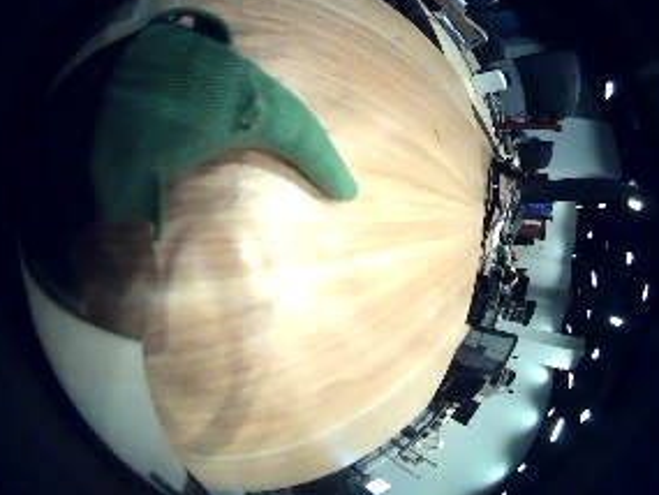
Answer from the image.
How far is the spot at pixel (440, 283) from me, looking through this camera (centimeters)?
15.1

Can you tell me whether the spot at pixel (352, 322) or the spot at pixel (206, 336) is closer to the camera?
spot at pixel (206, 336)

Quick one: depth of the spot at pixel (334, 264) (centimeters)?
8.0

How much is the distance from the spot at pixel (334, 264) to the spot at pixel (479, 188) (centimeters)?
27.8

